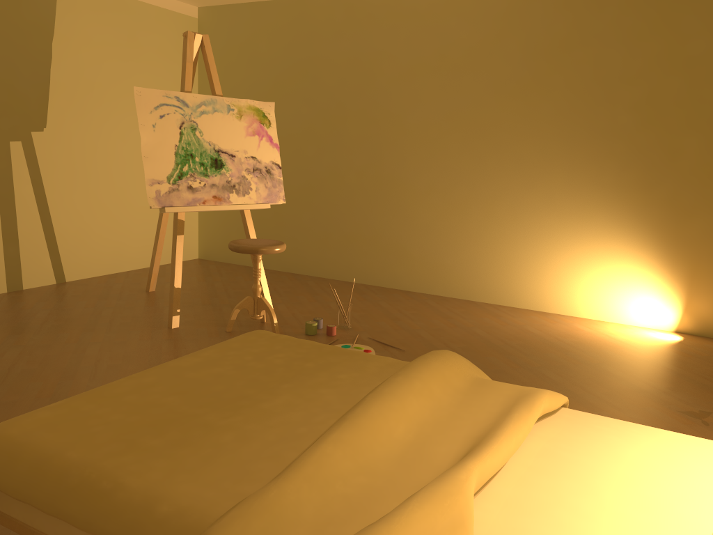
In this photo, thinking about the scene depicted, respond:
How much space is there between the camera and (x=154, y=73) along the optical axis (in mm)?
5462

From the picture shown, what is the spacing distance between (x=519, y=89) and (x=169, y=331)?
2.97 meters

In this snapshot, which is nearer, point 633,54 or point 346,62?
point 633,54

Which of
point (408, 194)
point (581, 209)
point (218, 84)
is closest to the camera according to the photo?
point (218, 84)

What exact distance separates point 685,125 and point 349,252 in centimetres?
272

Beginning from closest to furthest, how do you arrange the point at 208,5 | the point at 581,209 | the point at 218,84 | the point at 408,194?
the point at 218,84 < the point at 581,209 < the point at 408,194 < the point at 208,5

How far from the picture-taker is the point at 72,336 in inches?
140

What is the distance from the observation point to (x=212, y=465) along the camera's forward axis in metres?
1.34

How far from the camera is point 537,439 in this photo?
1.63 meters

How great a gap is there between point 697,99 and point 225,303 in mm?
3464

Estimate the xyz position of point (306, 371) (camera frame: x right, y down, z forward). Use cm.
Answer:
(-16, 33, 195)

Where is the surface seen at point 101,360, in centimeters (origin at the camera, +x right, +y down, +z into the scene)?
(-132, 48, 319)

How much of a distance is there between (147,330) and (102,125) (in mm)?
2185

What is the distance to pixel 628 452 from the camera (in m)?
1.58

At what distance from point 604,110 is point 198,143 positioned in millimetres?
2752

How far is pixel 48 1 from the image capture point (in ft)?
14.8

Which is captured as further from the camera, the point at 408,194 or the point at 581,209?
the point at 408,194

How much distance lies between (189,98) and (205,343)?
5.10 feet

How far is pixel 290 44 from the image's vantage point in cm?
539

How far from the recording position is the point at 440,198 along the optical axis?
16.1ft

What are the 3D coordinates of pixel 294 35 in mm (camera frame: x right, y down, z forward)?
(-534, -2007, 5353)

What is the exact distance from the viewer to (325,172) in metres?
5.39

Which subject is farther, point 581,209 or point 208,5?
point 208,5
